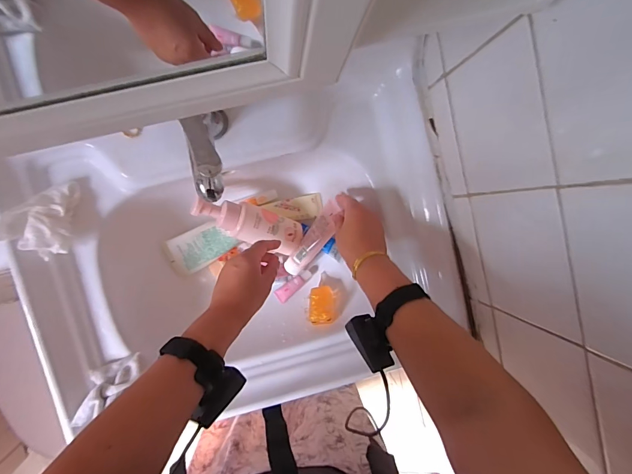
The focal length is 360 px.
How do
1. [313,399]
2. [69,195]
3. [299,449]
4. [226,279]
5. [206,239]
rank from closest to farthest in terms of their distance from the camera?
[226,279]
[69,195]
[299,449]
[206,239]
[313,399]

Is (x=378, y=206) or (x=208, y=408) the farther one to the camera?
(x=378, y=206)

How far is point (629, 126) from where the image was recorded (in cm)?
25.1

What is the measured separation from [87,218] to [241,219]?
0.723 ft

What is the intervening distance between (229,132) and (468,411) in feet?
1.450

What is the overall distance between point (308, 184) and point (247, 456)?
454mm

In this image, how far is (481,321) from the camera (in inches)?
20.55

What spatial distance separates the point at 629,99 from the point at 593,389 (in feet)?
0.840

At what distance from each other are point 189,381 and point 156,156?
1.070 ft

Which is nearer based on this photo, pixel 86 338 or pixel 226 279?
pixel 226 279

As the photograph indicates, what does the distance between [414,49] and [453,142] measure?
0.466ft

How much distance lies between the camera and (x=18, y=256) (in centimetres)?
48.0

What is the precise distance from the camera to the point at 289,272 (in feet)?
2.131

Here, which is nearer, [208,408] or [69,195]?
[208,408]

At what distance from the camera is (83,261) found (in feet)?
1.744

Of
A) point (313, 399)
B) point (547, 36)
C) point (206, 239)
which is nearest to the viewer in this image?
point (547, 36)

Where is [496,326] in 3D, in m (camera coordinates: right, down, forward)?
(0.242, 0.120, 0.486)

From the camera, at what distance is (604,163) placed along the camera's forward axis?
275 millimetres

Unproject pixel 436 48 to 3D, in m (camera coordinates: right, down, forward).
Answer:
(0.154, -0.242, 0.467)

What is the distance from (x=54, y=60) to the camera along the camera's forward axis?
530 mm

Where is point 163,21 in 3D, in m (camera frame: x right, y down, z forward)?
(-0.185, -0.260, 0.440)

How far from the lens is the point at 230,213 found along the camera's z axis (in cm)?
57.6

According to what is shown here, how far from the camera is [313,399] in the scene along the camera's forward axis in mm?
742
